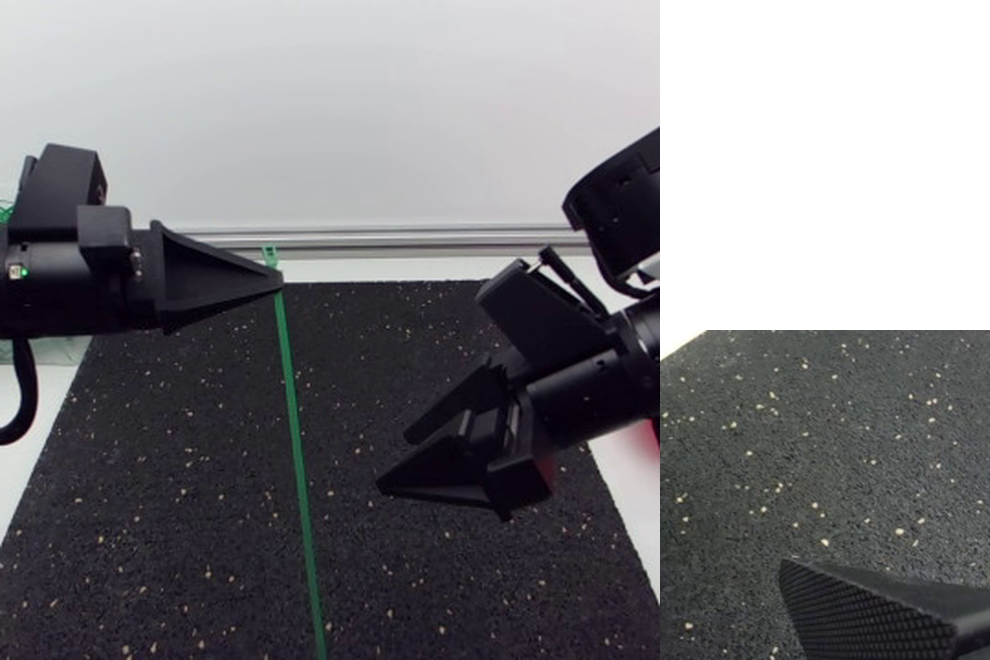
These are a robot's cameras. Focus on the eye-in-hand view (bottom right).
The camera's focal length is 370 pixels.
Q1. What's the camera depth reading for the point at x=815, y=594, in centimeters? Return JSON.
A1. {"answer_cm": 10.3}

Q2. Roughly how far is the point at x=977, y=330 from the point at x=742, y=413 in the actual scene, in centimeters? Return JSON.
A2. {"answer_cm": 29.1}

Q3. How far back from the lens is the point at x=704, y=508, in centimeters? Return JSON.
A3. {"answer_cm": 30.9}

Q4. Tell me if the point at x=977, y=330 is beyond 70 cm from the camera. Return JSON.
A4. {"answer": false}

Q5. Tell me the distance from the camera to the point at x=735, y=608. Measure in centimeters. Return JSON.
A5. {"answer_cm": 26.8}

Q6. Estimate how far from the lens the point at x=981, y=491 is. Measure in centimeters. Return JSON.
A6. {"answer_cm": 29.4}

Q7. how far away is the point at x=696, y=506 from the camera in this shot
Measure in centimeters. Return JSON.
A7. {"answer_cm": 31.1}

